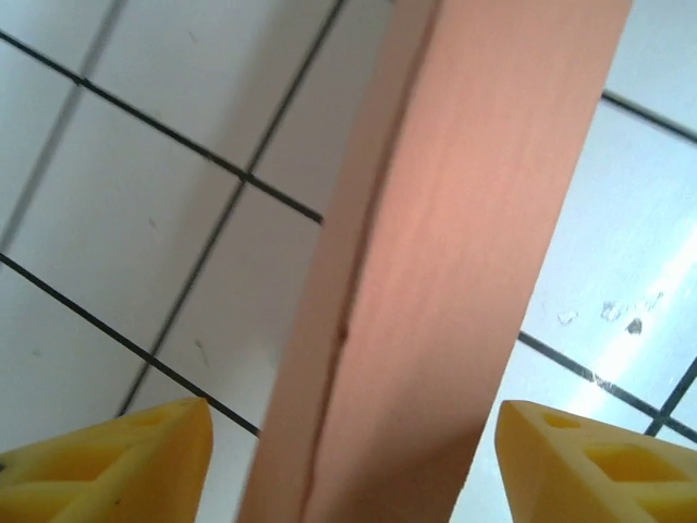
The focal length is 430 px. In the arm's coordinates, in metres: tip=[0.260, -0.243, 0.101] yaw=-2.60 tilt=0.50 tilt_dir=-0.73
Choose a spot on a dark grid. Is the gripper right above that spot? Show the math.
Dark grid: pixel (661, 418)
Going straight down, the gripper lands at: (385, 345)
Offset right in the picture ≈ 0.109 m
Offset up in the picture ≈ -0.026 m
Picture right, in the arm's axes = (cos(yaw), sin(yaw)) = (cos(-2.60), sin(-2.60)) = (-0.857, -0.516)
Picture up, in the arm's axes = (-sin(yaw), cos(yaw)) = (0.516, -0.857)
Move = offset right × picture right + offset up × picture up = 0.109 × (-0.857, -0.516) + (-0.026) × (0.516, -0.857) = (-0.107, -0.034) m
New position = tip + move = (0.260, -0.243) + (-0.107, -0.034) = (0.153, -0.277) m
Distance to move = √((-0.107)² + (-0.034)²) = 0.112 m
Lined up (within 0.02 m)? 0.112 ≥ 0.02, so no
